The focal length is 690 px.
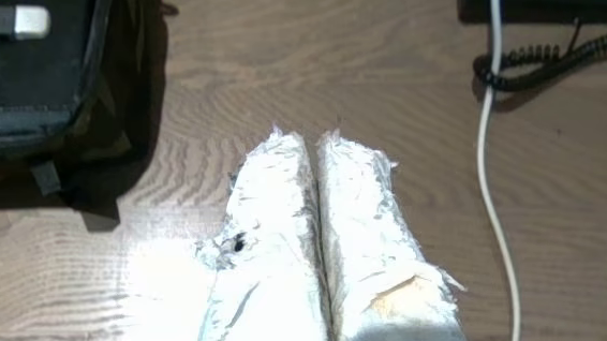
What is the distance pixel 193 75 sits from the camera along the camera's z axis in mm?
785

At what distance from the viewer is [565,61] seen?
2.553 feet

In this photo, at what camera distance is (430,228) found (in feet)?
2.428

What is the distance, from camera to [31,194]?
2.385 ft

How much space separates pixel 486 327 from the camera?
705 millimetres

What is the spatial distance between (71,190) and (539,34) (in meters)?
0.548

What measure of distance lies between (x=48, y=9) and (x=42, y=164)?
5.67 inches

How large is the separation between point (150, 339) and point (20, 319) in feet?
0.451

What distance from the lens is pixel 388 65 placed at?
79.8 centimetres

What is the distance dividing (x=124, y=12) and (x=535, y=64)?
0.455 m

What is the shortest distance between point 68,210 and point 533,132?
512 mm

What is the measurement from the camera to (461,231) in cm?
73.6

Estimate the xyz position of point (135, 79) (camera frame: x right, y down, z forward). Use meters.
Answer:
(-0.177, -0.094, 0.715)

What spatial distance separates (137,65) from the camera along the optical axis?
2.336 feet

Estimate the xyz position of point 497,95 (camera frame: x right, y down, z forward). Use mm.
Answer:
(211, -81, 783)

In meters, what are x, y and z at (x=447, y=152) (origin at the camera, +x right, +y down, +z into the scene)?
(0.154, -0.018, 0.764)

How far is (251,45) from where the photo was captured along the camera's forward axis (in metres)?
0.800

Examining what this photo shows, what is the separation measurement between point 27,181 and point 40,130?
0.137 metres
